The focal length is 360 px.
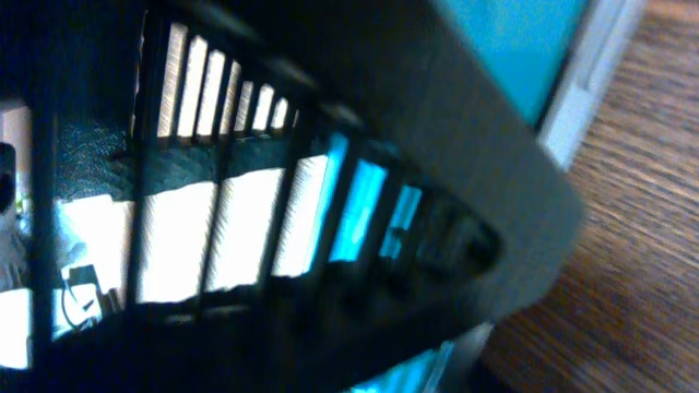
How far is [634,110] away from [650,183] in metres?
0.01

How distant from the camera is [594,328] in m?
0.07

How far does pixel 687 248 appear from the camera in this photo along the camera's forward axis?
5.8cm

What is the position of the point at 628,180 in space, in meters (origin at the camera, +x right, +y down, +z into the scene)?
(0.050, -0.003, 0.063)

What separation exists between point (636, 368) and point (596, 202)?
31 millimetres

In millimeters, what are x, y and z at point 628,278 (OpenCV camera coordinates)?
(51, 15, 64)

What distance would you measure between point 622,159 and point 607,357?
37 millimetres

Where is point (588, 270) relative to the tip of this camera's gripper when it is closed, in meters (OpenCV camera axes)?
(0.047, -0.020, -0.027)

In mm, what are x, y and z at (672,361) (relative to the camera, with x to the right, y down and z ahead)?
(56, 28, 60)

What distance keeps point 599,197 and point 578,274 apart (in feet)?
0.05

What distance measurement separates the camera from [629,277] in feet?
0.21

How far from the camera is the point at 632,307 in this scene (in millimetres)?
63

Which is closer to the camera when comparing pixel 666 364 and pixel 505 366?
pixel 666 364

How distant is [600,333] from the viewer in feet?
0.22

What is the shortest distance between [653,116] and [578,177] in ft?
0.05

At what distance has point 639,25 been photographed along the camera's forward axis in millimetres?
60

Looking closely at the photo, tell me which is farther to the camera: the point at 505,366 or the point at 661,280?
the point at 505,366

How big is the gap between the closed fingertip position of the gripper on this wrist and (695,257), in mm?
73

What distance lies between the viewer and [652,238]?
0.200 feet

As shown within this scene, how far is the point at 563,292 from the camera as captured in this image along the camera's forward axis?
71 mm

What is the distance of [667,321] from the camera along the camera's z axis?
60mm

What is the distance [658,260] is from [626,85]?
3.1 cm

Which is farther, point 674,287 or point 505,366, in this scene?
point 505,366
